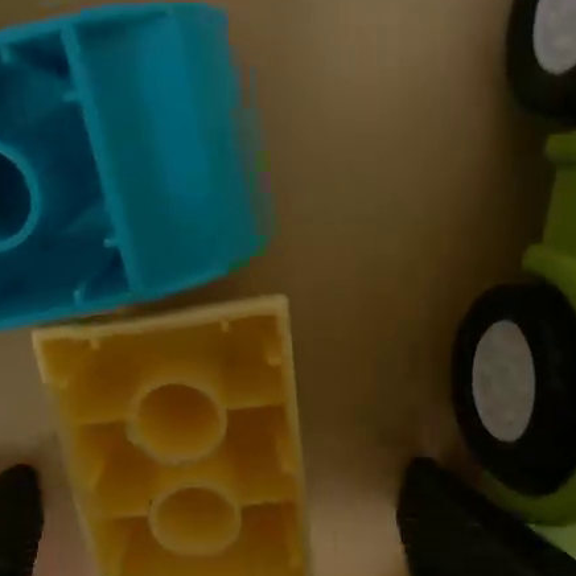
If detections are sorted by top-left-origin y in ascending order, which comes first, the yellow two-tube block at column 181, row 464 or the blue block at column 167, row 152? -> the blue block
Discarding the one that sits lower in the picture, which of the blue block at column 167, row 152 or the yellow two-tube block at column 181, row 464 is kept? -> the blue block
